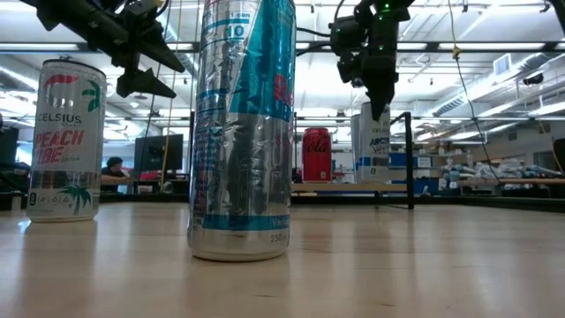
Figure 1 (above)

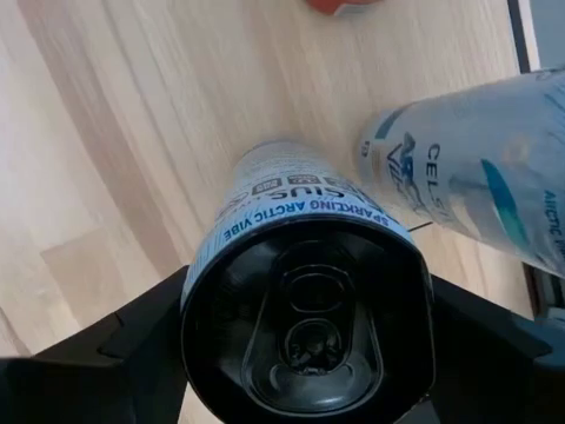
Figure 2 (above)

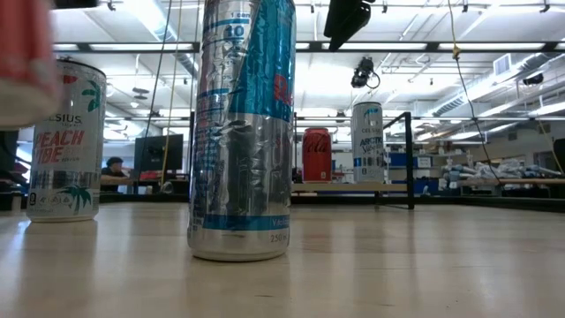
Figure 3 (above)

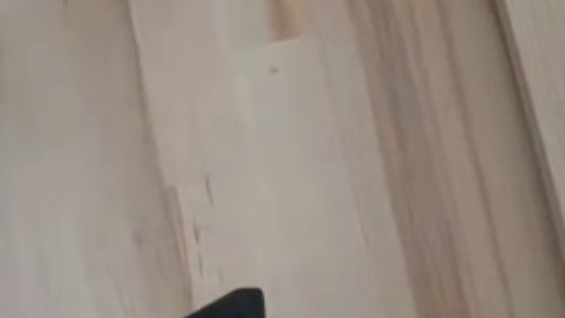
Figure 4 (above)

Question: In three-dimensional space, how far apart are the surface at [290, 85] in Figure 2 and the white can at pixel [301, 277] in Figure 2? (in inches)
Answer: 6.3 in

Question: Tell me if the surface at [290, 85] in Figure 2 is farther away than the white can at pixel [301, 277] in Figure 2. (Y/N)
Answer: Y

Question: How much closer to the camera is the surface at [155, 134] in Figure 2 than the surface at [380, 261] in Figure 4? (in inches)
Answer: 4.1 in

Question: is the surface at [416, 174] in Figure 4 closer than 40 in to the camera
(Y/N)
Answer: Y

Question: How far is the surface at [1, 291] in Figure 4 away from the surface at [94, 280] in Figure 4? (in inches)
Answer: 1.7 in

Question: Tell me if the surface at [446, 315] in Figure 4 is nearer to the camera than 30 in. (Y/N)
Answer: Y

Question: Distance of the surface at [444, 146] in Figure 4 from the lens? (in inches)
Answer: 14.6 in

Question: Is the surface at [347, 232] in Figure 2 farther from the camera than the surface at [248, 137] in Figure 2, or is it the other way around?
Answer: the surface at [248, 137] in Figure 2

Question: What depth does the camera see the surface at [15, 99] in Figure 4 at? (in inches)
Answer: 14.9 in

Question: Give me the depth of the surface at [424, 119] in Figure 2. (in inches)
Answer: 5.9 in

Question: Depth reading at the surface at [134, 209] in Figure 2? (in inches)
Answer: 10.5 in

